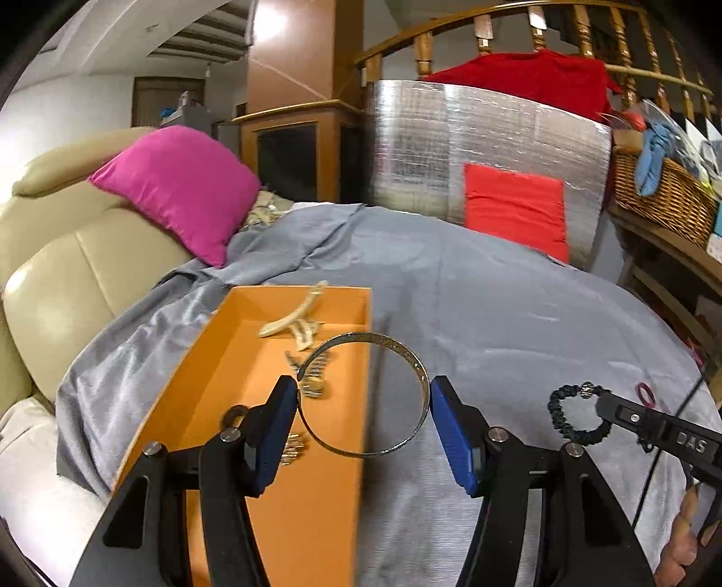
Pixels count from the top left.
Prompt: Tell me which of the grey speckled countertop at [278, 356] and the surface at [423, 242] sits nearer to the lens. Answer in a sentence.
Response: I'd need a view that shows the grey speckled countertop, and this one doesn't.

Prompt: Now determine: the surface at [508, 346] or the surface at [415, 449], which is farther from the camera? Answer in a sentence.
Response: The surface at [508, 346] is deeper.

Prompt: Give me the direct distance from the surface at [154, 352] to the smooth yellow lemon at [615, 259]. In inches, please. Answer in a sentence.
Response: I can't find the smooth yellow lemon in this picture.

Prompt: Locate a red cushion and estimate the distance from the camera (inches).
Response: [515, 208], 31.9 inches

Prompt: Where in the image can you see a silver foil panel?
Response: [451, 135]

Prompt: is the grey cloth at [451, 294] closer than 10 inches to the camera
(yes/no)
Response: No.

